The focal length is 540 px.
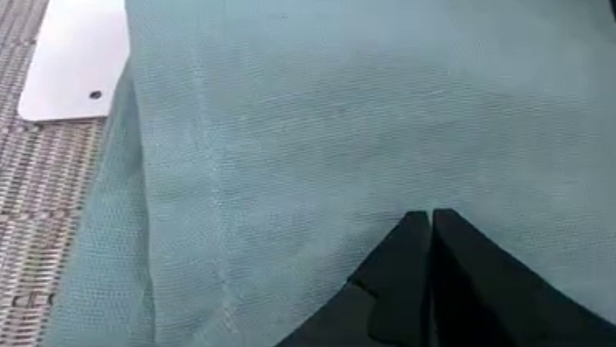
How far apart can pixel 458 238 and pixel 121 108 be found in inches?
3.80

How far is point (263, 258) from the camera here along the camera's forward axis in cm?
11.1

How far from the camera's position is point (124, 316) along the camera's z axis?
0.117 meters

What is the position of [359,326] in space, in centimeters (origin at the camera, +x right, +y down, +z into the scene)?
(0.6, 1.8, 6.3)

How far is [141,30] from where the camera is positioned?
14.5 centimetres

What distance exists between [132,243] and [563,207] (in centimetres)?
9.4

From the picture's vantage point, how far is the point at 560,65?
125 mm

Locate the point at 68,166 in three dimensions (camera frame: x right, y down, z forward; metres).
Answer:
(-0.058, -0.002, 0.143)

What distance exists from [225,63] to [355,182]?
47 mm

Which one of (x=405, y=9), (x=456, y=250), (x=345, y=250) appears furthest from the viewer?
(x=405, y=9)

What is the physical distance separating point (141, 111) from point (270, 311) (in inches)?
2.30

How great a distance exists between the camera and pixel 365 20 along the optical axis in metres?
0.138

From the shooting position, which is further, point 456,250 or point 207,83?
point 207,83

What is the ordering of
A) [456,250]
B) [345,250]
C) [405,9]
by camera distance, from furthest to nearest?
[405,9]
[345,250]
[456,250]

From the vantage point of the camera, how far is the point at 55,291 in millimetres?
125

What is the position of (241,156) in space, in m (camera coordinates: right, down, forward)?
(-0.014, -0.004, 0.124)

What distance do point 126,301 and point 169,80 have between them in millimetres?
53

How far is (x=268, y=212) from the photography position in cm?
11.6

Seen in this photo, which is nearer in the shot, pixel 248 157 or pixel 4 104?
pixel 248 157

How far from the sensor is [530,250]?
10.7 cm

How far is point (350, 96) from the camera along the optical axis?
12.6cm

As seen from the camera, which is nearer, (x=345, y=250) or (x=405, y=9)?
(x=345, y=250)

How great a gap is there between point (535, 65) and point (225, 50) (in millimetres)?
78
